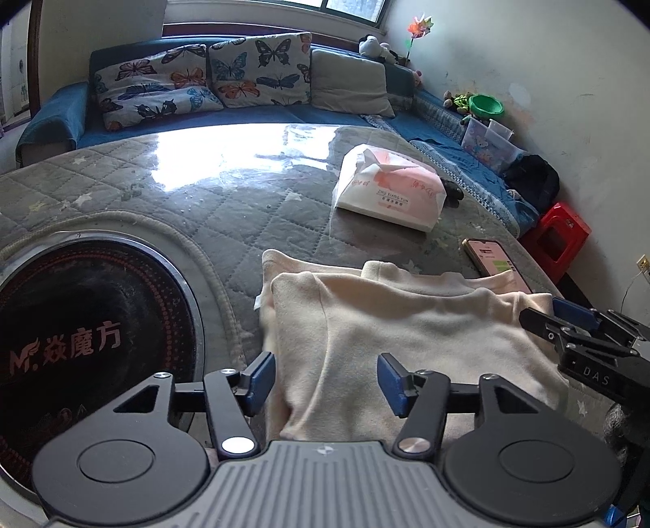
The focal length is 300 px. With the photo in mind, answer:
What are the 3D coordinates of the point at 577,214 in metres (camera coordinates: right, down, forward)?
(1.653, -0.465, 1.415)

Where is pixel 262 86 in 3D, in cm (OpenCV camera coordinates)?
(-35.7, -112.4, 141.2)

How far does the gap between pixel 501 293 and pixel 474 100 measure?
2078mm

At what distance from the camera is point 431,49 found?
1.889m

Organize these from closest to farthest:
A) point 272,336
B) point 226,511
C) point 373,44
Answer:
point 226,511, point 272,336, point 373,44

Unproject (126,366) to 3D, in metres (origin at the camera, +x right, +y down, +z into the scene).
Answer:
(-0.137, 0.056, 0.169)

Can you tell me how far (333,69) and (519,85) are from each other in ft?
4.354

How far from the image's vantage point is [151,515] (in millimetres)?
34

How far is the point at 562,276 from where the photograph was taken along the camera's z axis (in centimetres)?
149.0

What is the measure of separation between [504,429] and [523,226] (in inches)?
67.76

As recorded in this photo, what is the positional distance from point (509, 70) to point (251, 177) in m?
2.289

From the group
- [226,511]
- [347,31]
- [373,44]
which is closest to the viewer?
[226,511]

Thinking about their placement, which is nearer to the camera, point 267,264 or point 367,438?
point 367,438

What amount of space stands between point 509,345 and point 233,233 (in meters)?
0.281

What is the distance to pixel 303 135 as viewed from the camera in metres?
0.460

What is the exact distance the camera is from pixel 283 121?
1324mm

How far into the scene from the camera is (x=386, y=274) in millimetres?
258

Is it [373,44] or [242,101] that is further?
[373,44]

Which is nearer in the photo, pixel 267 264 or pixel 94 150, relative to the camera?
pixel 267 264

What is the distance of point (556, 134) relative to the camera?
4.491 ft

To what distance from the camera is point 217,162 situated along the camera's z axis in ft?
1.138

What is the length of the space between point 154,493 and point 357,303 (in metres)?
0.190

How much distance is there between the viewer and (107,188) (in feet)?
0.882
